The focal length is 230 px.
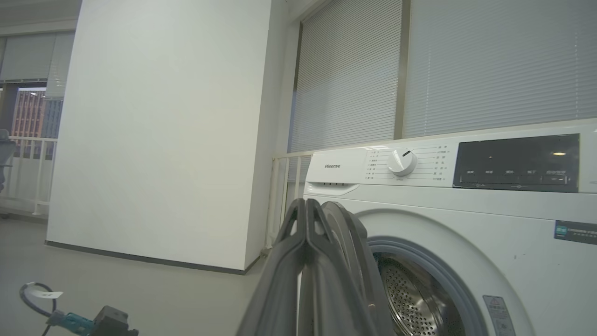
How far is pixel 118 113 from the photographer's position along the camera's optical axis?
1.598 meters

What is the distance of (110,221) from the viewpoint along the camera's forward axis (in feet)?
5.118

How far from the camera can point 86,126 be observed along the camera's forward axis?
1.611 m

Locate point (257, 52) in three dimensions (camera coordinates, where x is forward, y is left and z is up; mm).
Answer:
(1562, 285, 776)

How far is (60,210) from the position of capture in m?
1.579

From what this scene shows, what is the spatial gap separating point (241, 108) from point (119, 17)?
1173mm

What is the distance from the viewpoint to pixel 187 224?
1.528m

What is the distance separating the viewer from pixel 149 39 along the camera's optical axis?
1.615 meters

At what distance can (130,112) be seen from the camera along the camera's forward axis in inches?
62.76

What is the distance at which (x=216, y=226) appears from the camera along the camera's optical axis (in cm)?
151.6

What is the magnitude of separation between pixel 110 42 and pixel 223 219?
5.051 ft

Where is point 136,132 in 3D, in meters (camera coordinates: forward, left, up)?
(1.587, 1.136, 0.241)

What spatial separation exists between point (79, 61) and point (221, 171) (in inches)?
54.51

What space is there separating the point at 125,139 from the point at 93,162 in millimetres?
290

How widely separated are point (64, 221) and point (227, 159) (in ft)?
4.192

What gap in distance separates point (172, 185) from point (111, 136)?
1.907 ft

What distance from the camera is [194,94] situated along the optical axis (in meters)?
1.584

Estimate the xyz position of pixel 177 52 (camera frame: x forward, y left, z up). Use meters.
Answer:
(1.600, 0.859, 0.807)
